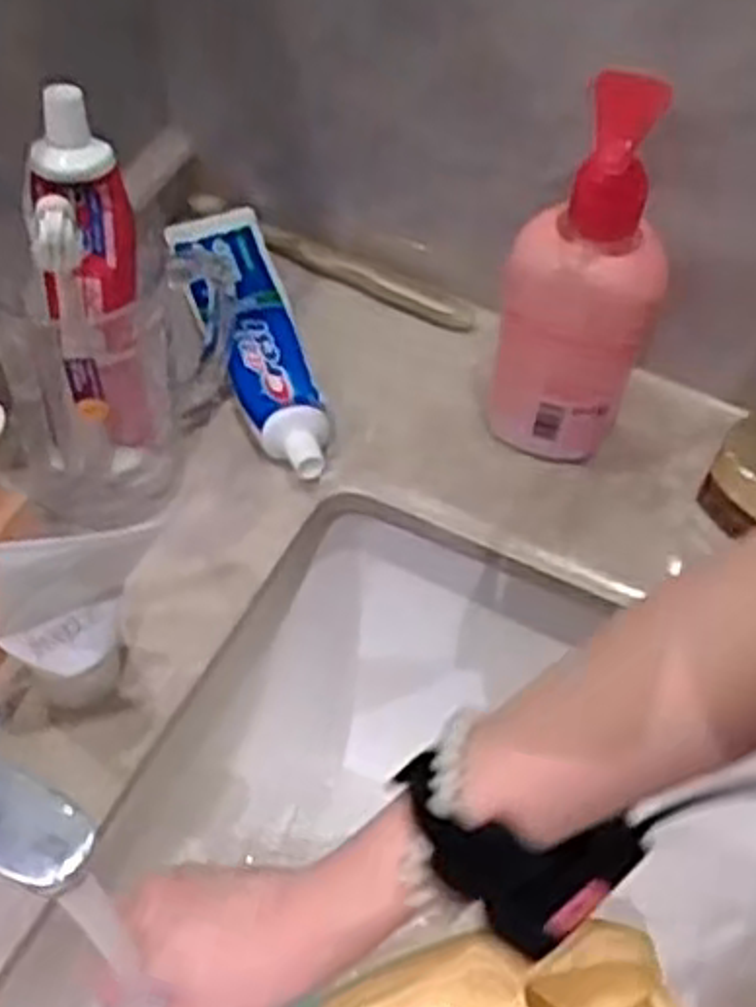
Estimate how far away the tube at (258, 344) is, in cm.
62.0
